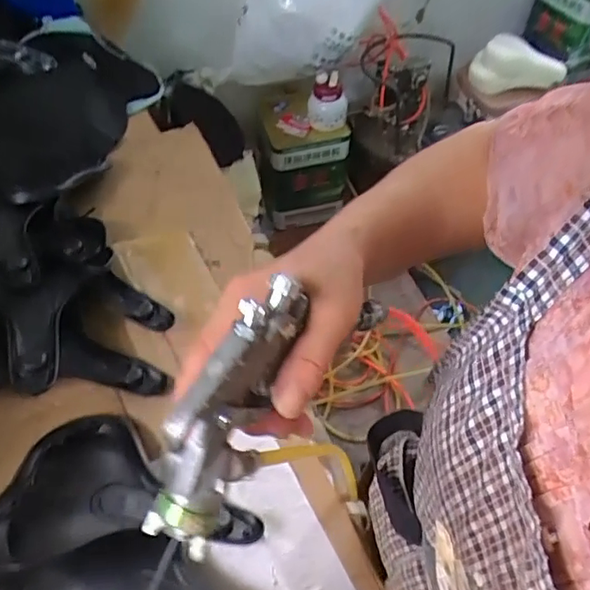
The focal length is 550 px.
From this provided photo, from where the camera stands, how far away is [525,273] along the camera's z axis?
291 millimetres

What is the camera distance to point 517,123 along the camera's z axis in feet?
1.18

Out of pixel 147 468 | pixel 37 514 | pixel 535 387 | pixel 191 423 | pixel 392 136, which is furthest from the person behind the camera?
pixel 392 136

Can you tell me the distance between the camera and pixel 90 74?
0.95m

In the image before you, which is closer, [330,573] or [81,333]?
[330,573]

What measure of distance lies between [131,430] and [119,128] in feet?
1.85

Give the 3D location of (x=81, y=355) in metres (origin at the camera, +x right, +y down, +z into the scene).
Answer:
(-0.242, 0.069, 0.627)

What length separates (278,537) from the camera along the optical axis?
22.05 inches

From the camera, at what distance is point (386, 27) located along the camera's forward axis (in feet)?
5.43

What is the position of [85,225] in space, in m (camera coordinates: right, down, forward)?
(-0.276, -0.092, 0.728)

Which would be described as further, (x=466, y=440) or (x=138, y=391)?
(x=138, y=391)

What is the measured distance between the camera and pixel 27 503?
0.52 m

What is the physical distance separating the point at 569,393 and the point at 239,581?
39.5 cm

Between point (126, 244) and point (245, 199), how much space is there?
734 mm

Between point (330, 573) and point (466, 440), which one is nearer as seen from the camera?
point (466, 440)

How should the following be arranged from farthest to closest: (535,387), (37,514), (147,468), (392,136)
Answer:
(392,136) → (147,468) → (37,514) → (535,387)

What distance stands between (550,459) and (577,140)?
0.536ft

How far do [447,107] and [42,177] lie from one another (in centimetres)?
137.5

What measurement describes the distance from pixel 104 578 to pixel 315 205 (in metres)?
1.36

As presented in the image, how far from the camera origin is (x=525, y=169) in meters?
0.34

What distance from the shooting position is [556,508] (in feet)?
0.83

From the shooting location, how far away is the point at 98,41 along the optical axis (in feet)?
3.23

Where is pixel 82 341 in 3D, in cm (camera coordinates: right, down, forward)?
(-24.4, 5.3, 63.5)
